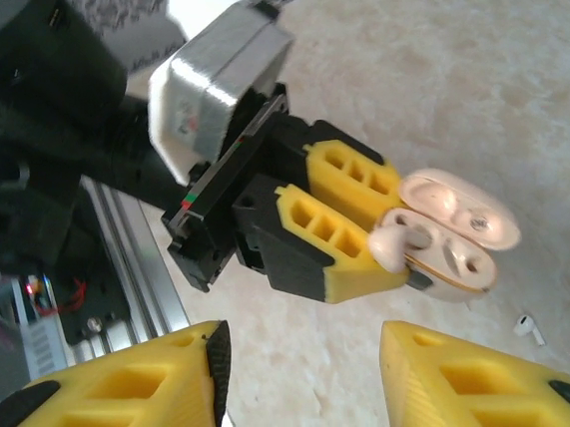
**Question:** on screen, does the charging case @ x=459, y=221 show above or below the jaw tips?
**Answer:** above

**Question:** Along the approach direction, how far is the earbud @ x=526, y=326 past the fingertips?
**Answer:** 222 mm

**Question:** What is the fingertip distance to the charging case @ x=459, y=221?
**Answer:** 106 mm

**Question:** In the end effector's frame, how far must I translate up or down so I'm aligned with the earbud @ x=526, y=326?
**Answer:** down 219 mm

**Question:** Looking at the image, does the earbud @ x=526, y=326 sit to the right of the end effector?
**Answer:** yes

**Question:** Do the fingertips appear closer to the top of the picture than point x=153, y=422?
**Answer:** yes

